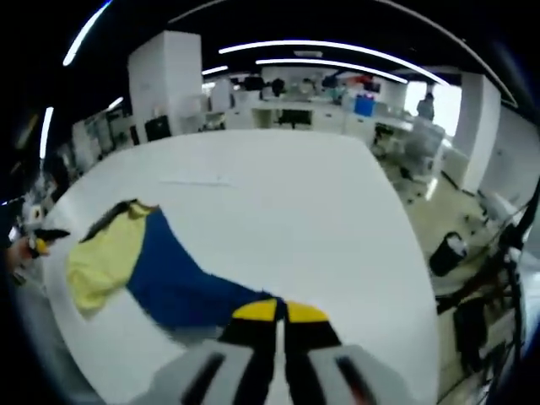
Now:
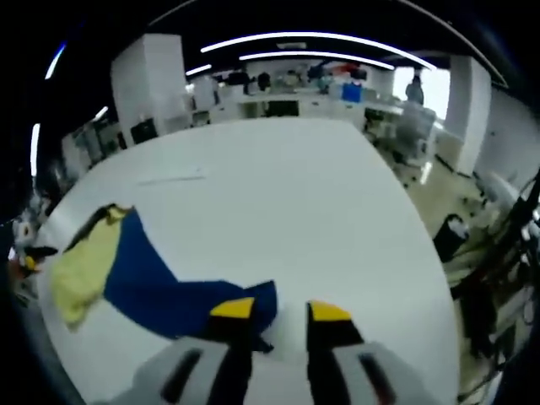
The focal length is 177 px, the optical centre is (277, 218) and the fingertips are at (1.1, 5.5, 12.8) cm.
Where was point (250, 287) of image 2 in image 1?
[261, 290]
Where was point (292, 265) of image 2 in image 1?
[297, 272]
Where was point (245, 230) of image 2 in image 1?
[262, 239]
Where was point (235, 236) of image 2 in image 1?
[253, 244]
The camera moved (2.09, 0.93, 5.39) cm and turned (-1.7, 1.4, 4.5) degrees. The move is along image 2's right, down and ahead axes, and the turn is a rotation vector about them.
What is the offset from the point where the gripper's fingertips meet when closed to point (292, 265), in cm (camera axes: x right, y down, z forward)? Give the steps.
In image 1: (297, 272)
Lens distortion: too large to triangulate
Estimated depth ≈ 20.7 cm
Right of the camera = (x − centre x) × depth / focal length = (292 − 277) × 20.7 / 177 = 1.8 cm
Down from the camera = (y − centre y) × depth / focal length = (265 − 218) × 20.7 / 177 = 5.5 cm
Offset = (right, down, depth) − fingertips = (1.8, 5.5, 20.7) − (1.1, 5.5, 12.8) = (0.7, 0.0, 7.9) cm
Between the fingers? no
